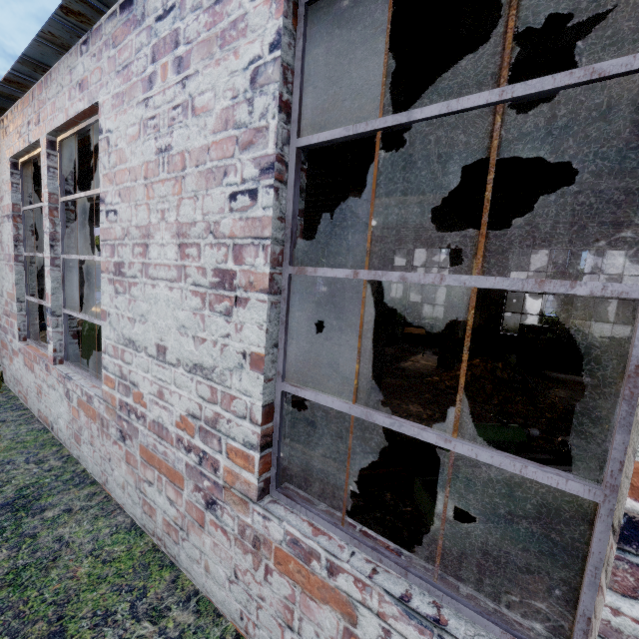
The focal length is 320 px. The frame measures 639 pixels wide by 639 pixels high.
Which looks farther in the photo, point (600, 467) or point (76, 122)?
point (76, 122)

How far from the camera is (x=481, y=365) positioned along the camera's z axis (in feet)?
28.6

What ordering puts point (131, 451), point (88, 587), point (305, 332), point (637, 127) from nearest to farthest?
1. point (88, 587)
2. point (131, 451)
3. point (637, 127)
4. point (305, 332)

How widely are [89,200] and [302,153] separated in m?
11.8

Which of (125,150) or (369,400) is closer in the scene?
(125,150)

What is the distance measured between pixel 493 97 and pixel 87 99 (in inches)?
160

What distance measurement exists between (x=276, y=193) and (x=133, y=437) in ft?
9.43

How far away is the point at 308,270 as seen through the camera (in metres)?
1.96

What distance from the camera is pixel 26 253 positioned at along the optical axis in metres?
5.57

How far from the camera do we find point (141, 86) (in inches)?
108

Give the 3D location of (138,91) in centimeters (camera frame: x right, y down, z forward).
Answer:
(-158, -198, 278)

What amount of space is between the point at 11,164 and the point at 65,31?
132 inches

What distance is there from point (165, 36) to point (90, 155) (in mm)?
5360

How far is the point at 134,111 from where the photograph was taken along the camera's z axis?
2.84 meters

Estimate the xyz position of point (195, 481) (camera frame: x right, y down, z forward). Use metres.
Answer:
(-1.02, 1.33, 2.62)

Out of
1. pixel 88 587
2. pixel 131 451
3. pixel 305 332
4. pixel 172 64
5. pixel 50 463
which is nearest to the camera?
pixel 172 64

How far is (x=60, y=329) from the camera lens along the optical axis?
4668mm

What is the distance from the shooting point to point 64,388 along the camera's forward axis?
4.43m

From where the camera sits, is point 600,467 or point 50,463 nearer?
point 600,467

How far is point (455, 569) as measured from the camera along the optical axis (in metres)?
2.47

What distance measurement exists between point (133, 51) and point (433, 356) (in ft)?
37.2

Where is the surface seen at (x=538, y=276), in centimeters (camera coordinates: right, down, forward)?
(1337, -265, 1948)

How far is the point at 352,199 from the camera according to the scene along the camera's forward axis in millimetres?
4852
